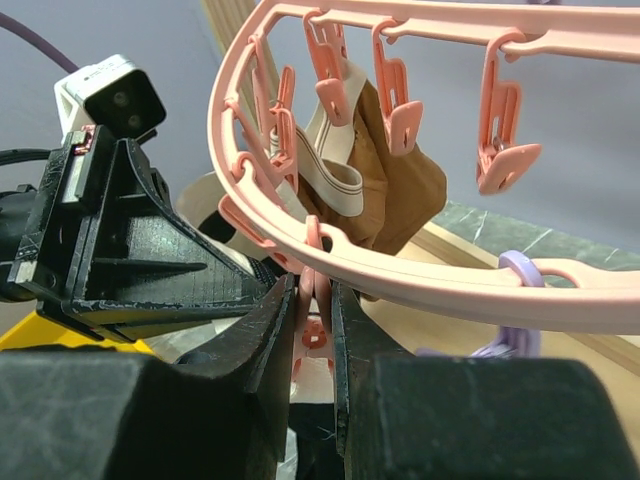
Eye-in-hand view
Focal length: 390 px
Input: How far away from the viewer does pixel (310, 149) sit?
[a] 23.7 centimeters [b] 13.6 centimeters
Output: [a]
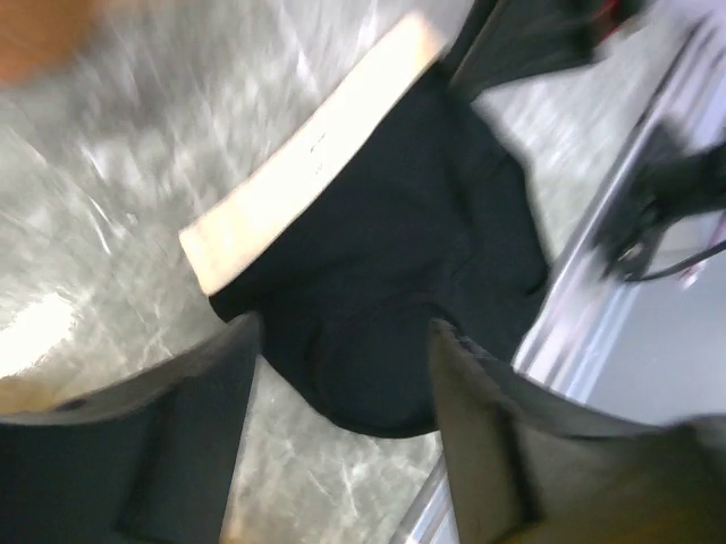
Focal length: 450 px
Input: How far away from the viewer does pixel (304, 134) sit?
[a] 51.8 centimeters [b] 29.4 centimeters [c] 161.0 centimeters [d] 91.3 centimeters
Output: [b]
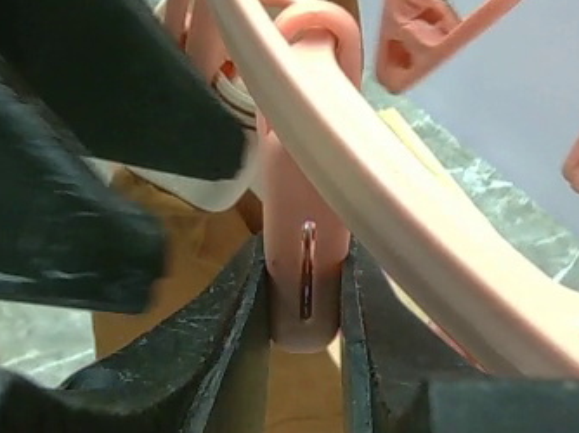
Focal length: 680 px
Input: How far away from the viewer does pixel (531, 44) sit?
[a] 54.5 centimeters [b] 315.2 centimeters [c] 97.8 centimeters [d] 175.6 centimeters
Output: [a]
